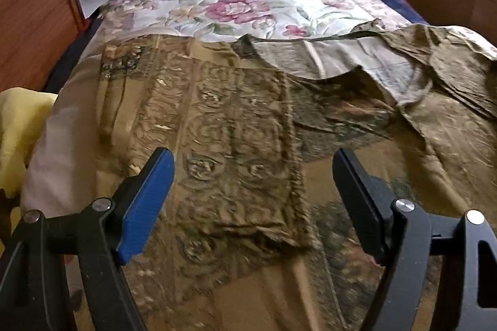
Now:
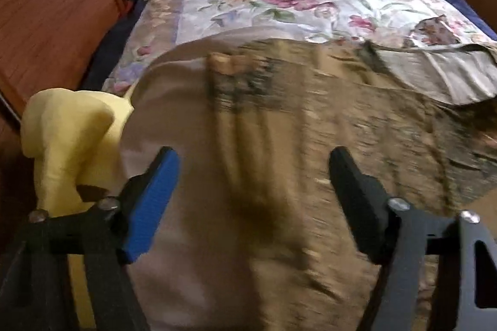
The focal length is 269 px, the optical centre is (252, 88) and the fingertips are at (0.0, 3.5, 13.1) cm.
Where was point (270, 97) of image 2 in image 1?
[135, 71]
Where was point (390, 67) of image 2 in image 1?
[263, 54]
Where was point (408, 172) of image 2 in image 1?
[245, 129]
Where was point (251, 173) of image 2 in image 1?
[107, 115]
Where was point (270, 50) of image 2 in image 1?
[146, 42]
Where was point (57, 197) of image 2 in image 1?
[8, 168]
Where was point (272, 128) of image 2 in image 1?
[127, 88]
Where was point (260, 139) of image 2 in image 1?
[119, 95]
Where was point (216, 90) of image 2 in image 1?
[103, 68]
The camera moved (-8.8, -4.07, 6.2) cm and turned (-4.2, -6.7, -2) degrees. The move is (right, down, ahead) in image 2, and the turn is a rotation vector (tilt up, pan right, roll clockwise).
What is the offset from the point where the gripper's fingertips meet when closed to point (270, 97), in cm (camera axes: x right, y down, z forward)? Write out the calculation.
Match in image 1: (135, 71)
Lens distortion: too large to triangulate
Estimated depth ≈ 16.8 cm
Right of the camera = (x - centre x) · depth / focal length = (270 - 252) · 16.8 / 269 = 1.1 cm
Down from the camera = (y - centre y) · depth / focal length = (97 - 88) · 16.8 / 269 = 0.6 cm
Offset = (right, down, depth) - fingertips = (1.1, 0.6, 16.8) - (0.0, 3.5, 13.1) = (1.1, -2.9, 3.7) cm
Between the fingers? no
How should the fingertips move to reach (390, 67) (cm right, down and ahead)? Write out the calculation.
Match in image 1: (263, 54)
Lens distortion: too large to triangulate
Estimated depth ≈ 23.9 cm
Right of the camera ≈ 13.6 cm
Down from the camera ≈ -2.1 cm
Offset = (right, down, depth) - fingertips = (13.6, -2.1, 23.9) - (0.0, 3.5, 13.1) = (13.6, -5.6, 10.8) cm
Between the fingers? no
